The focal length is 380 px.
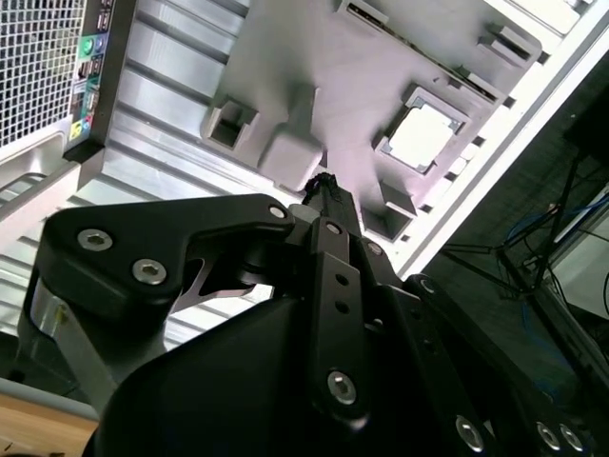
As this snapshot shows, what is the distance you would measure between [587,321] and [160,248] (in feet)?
6.06

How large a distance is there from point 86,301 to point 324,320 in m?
0.05

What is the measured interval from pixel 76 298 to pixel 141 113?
312 millimetres

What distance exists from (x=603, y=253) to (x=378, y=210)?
1.26 m

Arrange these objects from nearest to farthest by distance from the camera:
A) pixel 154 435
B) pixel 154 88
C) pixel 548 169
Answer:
pixel 154 435 < pixel 154 88 < pixel 548 169

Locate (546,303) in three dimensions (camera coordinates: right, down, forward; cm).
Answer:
(66.9, 21.4, 102.6)

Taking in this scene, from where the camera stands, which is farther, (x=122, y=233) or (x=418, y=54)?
(x=418, y=54)

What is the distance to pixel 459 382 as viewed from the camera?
78 mm

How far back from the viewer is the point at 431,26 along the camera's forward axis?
0.951 feet

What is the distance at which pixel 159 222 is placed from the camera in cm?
8.8

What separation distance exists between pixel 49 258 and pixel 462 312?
10.8 centimetres

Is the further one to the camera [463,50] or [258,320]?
[463,50]

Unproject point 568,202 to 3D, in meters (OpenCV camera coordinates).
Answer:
(0.910, -0.079, 1.279)

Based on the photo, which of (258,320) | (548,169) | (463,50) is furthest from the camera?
(548,169)

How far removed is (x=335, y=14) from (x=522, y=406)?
0.29m

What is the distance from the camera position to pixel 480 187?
36.6 cm

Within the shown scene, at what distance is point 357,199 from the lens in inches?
14.71

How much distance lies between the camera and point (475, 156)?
351 mm

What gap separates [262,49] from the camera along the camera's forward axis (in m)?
0.30

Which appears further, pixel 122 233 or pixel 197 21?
pixel 197 21

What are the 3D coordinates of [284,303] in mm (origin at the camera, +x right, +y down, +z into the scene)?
(-4, 18, 88)

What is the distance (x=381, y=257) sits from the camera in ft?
0.41

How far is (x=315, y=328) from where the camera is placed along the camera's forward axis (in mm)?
75
